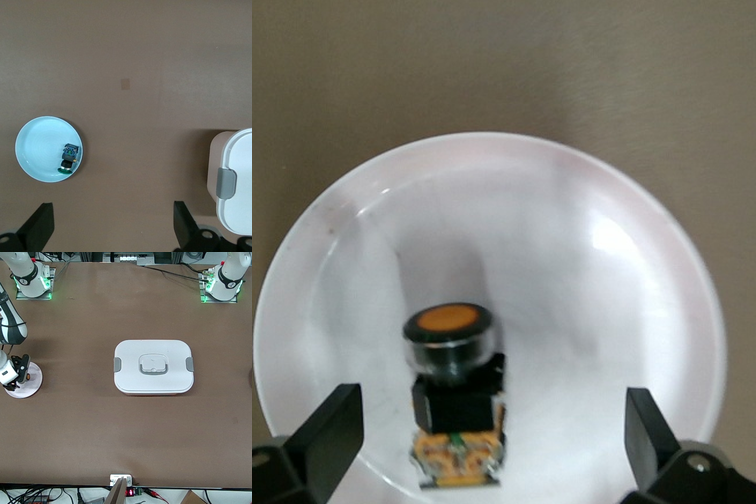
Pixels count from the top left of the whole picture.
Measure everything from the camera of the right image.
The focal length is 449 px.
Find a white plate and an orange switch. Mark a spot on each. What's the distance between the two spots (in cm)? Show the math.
White plate: pixel (617, 281), depth ≈ 18.3 cm
Orange switch: pixel (453, 391), depth ≈ 16.2 cm
Difference in the image plane ≈ 7.4 cm
Depth difference = 18.3 - 16.2 = 2.1 cm
Total distance = sqrt(difference in the image plane^2 + depth difference^2) = sqrt(7.4^2 + 2.1^2) = 7.7 cm
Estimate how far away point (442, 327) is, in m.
0.17
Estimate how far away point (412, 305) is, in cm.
18.7
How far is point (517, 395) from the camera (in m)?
0.19
